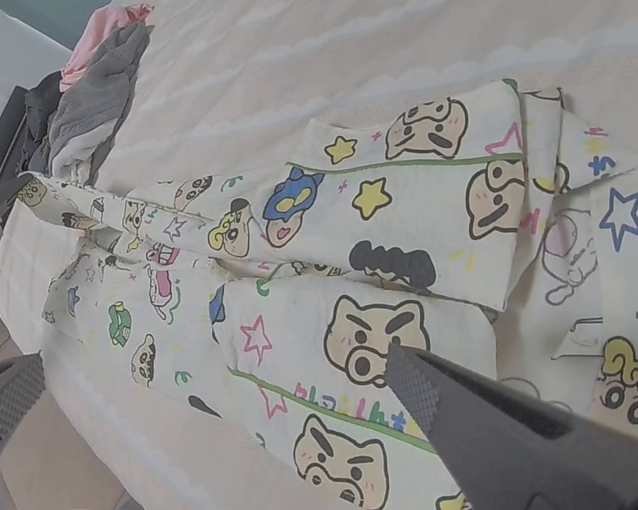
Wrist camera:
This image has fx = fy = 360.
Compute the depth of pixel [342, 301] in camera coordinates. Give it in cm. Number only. 17.6
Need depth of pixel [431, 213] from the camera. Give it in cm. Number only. 17.8
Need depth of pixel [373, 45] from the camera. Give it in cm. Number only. 25.9
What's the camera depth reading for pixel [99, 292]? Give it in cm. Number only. 34.4
